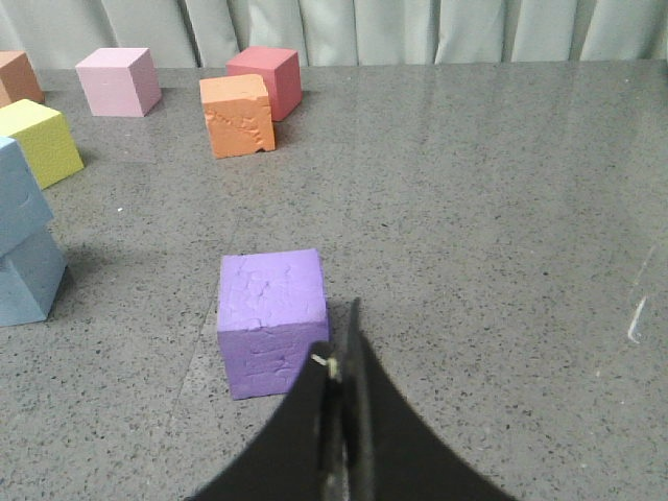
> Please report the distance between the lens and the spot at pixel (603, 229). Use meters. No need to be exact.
Depth: 0.41 m.
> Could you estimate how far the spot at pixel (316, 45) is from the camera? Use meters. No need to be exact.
Looks like 0.70 m.
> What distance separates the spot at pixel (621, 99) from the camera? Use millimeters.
It's 589 mm away.
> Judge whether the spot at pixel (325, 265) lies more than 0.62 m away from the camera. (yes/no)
No
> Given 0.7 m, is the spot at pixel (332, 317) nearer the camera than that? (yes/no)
Yes
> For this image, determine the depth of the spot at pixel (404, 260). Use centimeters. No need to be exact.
Maybe 39 cm.
